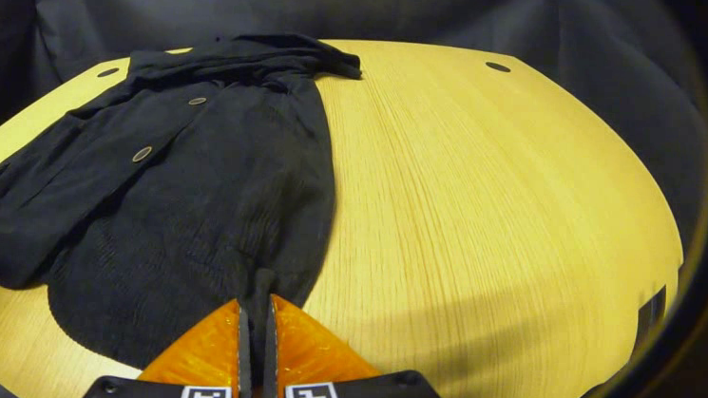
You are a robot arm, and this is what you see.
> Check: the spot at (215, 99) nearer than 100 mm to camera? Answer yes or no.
No.
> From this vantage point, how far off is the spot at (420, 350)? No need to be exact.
Estimated at 137 mm.
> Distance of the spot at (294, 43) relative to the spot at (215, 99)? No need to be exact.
Close to 163 mm.
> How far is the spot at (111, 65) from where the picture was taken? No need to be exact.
Somewhere near 514 mm.
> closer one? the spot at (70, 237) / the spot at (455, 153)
That's the spot at (70, 237).
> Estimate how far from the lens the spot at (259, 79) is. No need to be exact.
349 mm from the camera.
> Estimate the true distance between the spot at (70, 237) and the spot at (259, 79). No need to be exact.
Close to 297 mm.
